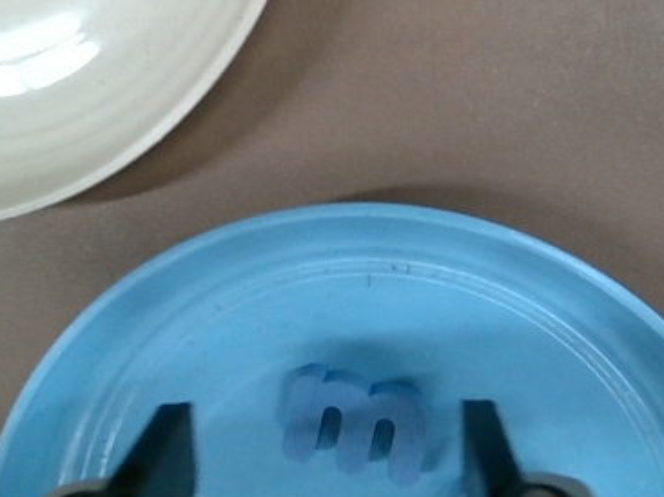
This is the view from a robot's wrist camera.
1. How far forward must the end effector still travel before its fingertips draw level with the blue plate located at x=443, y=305? In inches, please.
Approx. 0.6 inches.
2. Does the blue plate appear on the right-hand side relative to the gripper?
yes
3. wrist camera: gripper needs up or down to point at the blue plate?
The answer is up.
